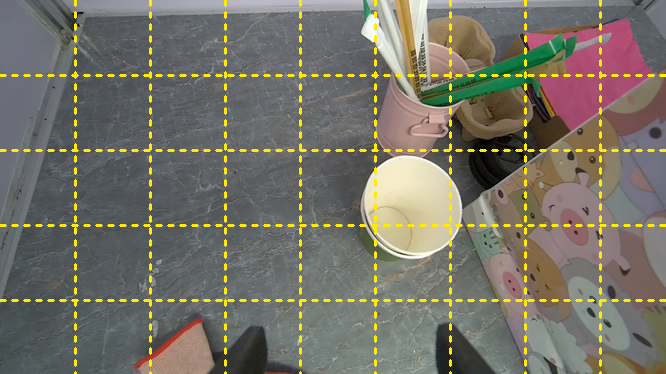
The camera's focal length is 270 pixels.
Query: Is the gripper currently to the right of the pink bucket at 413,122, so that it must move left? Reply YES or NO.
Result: NO
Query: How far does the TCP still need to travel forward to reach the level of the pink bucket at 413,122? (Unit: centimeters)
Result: 25.9 cm
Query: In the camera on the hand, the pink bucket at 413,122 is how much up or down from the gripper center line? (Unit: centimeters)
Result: 1.4 cm up
